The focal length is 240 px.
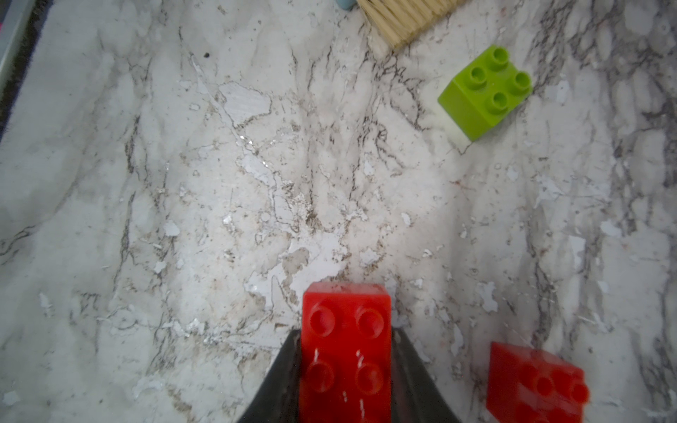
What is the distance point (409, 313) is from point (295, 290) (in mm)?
62

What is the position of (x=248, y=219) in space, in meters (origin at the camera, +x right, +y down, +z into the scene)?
(-0.049, 0.004, 0.128)

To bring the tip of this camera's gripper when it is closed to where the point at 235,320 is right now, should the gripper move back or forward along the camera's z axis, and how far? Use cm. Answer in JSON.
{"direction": "forward", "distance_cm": 2.6}

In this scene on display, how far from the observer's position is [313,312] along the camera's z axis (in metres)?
0.078

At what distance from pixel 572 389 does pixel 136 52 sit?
27.2 centimetres

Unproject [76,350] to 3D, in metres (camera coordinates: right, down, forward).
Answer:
(-0.129, 0.064, 0.116)

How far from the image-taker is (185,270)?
123 mm

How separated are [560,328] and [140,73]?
0.883 ft

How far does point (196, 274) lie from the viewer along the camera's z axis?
0.123m

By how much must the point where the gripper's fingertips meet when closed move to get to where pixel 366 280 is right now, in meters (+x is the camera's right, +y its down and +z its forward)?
(0.013, -0.015, 0.032)

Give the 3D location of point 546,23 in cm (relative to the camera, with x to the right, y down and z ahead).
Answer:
(13.3, -11.3, 15.2)

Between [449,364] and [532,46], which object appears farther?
[532,46]

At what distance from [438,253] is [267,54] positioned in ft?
0.479

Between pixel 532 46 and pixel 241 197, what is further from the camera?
pixel 532 46

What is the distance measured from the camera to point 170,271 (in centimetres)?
12.3

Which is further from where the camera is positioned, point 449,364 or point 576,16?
point 576,16

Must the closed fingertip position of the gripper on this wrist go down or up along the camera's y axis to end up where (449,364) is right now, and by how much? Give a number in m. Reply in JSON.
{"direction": "down", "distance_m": 0.025}

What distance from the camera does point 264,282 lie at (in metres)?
0.124

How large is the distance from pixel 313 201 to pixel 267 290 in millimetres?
50

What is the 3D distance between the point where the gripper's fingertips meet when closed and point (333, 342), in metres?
0.019

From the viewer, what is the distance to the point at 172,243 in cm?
12.4

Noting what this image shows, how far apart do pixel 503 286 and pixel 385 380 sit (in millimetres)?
94

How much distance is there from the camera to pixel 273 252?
126 millimetres

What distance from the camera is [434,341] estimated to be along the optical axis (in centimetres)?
12.5

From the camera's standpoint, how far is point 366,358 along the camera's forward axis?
0.079 m
